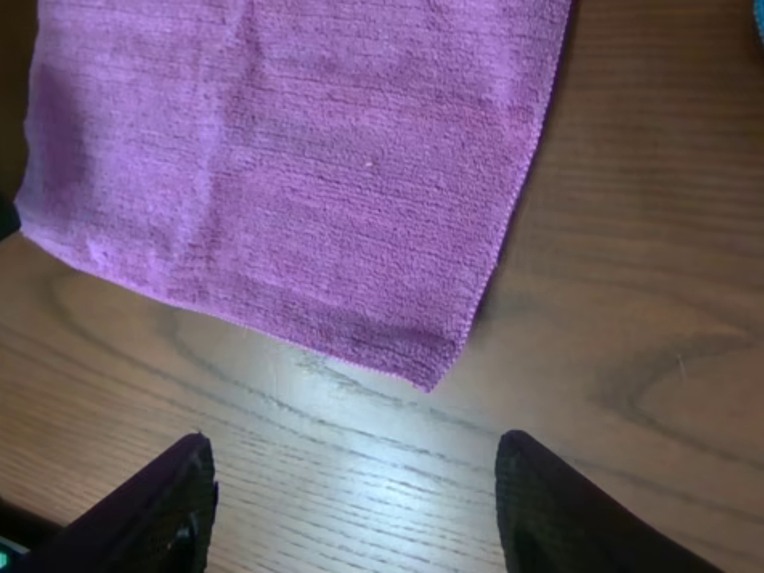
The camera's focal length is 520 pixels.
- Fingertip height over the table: 6.1 inches.
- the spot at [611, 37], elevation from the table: 0.0 inches.
